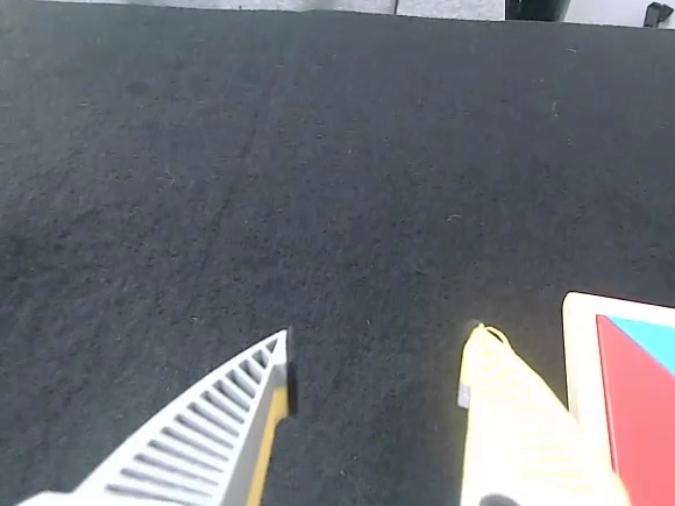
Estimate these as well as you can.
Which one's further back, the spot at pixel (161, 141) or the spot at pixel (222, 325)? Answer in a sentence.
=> I think the spot at pixel (161, 141).
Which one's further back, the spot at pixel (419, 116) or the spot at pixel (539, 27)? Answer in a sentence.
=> I think the spot at pixel (539, 27).
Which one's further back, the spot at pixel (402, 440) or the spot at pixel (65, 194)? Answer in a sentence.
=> I think the spot at pixel (65, 194).
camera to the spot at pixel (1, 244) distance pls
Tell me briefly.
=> 9.9 inches from the camera.
